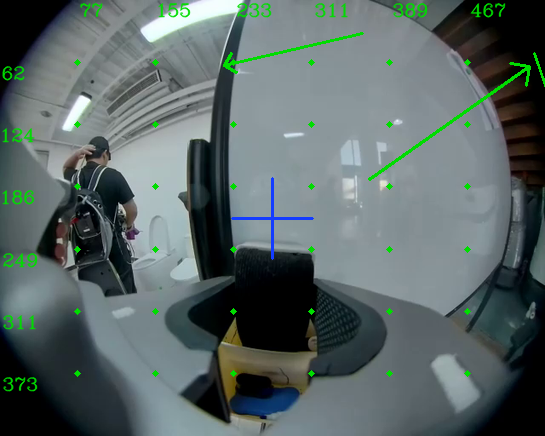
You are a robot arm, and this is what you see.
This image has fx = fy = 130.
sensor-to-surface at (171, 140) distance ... 63 in
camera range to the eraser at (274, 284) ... 3 in
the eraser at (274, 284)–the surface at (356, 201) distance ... 4 in
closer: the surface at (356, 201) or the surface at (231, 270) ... the surface at (356, 201)
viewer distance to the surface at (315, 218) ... 4 in
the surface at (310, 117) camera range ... 4 in
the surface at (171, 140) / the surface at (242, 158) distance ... 99 in
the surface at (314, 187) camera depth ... 4 in
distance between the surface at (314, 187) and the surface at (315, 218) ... 1 in
